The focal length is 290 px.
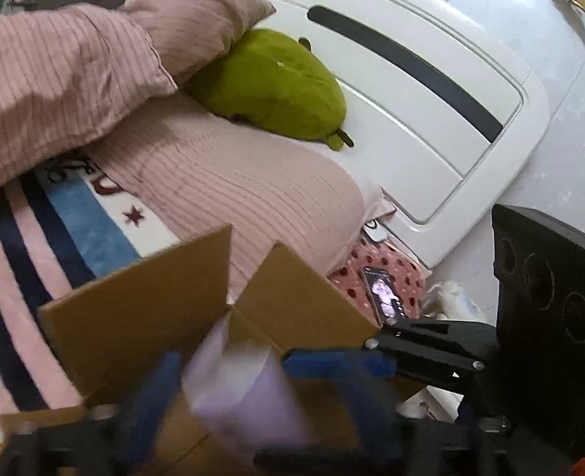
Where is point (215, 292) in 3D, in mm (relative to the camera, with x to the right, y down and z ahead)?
(-55, 39, 202)

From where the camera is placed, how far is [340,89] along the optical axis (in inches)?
22.86

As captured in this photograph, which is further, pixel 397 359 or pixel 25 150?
pixel 25 150

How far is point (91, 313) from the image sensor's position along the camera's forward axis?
4.39 inches

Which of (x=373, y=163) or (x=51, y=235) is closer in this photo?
(x=51, y=235)

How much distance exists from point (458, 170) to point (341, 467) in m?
0.641

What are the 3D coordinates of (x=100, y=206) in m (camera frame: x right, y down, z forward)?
(-0.275, -0.055, 0.356)

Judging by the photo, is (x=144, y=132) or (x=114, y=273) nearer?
(x=114, y=273)

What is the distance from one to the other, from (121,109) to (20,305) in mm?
285

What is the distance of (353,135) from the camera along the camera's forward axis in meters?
0.643

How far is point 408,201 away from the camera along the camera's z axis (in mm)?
632

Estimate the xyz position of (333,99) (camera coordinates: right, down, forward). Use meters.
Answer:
(0.088, -0.282, 0.543)

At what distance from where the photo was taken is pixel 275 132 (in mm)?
570

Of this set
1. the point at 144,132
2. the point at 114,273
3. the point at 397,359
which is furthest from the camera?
the point at 144,132

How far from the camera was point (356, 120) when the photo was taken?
631 millimetres

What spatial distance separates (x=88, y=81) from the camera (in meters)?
0.288

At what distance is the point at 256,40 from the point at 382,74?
285mm

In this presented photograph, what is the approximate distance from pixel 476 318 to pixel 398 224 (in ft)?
1.061

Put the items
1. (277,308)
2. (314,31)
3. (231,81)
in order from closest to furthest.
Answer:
1. (277,308)
2. (231,81)
3. (314,31)

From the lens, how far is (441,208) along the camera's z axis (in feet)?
1.978

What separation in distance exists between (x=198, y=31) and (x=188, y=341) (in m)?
0.467

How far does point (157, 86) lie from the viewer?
0.327m

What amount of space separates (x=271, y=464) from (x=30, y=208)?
1.445 ft
